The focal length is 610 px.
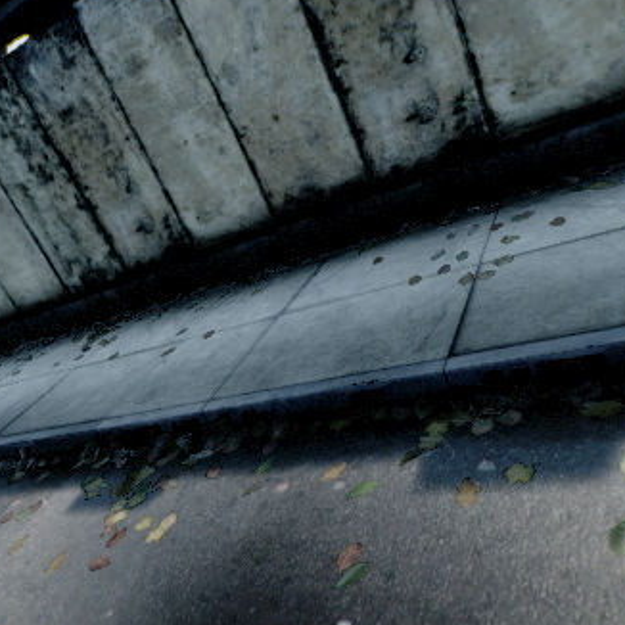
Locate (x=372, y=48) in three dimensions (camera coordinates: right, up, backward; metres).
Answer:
(0.54, 2.40, -5.76)

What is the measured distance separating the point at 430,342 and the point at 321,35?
3435 millimetres

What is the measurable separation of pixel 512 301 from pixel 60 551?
11.0ft

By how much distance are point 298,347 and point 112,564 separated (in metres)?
2.05

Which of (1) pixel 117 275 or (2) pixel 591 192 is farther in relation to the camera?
(1) pixel 117 275

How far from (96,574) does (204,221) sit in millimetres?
4637

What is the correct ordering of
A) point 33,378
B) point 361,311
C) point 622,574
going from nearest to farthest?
point 622,574 < point 361,311 < point 33,378

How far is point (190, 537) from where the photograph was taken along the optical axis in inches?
136

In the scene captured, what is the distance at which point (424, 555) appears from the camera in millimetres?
2632

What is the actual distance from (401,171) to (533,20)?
167 centimetres

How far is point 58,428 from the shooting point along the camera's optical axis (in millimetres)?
5449

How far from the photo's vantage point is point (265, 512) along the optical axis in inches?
133

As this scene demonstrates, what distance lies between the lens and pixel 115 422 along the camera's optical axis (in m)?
4.98

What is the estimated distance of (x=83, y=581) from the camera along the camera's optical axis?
3483 mm

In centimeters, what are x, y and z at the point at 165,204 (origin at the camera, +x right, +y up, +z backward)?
(-178, 129, -740)

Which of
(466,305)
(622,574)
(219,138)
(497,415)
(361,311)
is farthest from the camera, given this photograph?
(219,138)

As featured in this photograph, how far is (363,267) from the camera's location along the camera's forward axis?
589cm

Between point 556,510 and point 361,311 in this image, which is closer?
point 556,510

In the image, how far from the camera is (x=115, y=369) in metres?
6.36

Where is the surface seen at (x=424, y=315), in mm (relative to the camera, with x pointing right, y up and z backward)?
(778, -29, -4343)

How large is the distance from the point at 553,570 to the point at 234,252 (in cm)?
560

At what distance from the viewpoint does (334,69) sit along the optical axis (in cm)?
596

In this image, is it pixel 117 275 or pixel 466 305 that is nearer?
pixel 466 305
